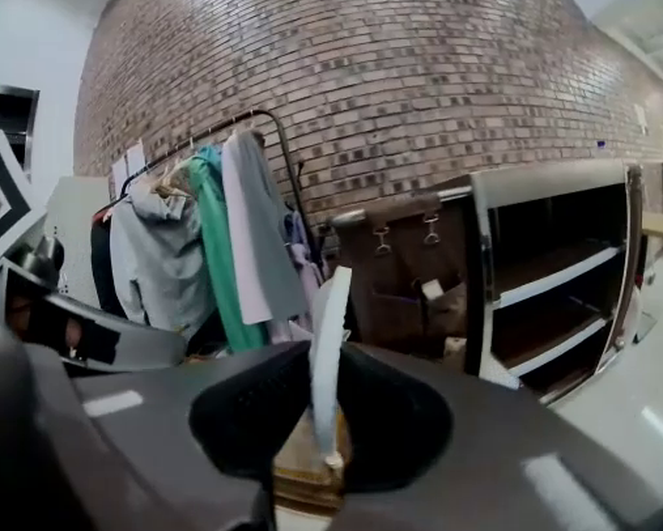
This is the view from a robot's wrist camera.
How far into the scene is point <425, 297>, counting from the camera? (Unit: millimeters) 375 mm.
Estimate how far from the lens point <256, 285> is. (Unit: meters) 0.515 m.
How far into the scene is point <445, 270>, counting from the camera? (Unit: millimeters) 410 mm.
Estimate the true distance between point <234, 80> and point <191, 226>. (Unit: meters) 0.825 m.
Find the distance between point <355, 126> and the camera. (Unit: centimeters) 76.2 cm.
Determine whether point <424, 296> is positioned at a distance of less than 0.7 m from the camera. Yes.
